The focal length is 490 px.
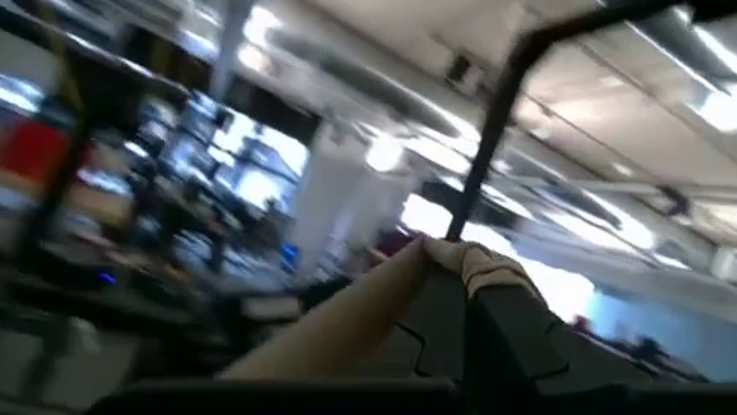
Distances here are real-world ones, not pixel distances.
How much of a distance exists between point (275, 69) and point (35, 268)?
13.931ft

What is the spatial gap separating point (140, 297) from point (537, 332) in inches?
50.19

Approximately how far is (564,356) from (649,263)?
6.05 m

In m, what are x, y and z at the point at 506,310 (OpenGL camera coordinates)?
(0.022, -0.016, -0.077)

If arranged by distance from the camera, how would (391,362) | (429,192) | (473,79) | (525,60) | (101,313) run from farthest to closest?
(429,192) > (473,79) > (101,313) > (525,60) > (391,362)

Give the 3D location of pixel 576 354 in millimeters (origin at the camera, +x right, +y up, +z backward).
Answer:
(27, -19, -63)

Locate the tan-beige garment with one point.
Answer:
[432, 259]

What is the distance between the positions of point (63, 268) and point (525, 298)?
125.1 cm

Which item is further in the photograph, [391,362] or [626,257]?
[626,257]

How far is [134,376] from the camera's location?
1081 millimetres

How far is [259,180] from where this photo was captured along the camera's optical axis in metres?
5.00

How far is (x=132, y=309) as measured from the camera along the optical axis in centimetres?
115.7

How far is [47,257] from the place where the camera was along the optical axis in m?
1.11

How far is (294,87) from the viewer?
200.61 inches

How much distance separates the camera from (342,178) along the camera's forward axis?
17.139 ft

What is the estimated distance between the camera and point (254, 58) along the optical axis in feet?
16.47

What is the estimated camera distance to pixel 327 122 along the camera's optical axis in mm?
5244

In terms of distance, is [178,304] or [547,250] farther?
[547,250]
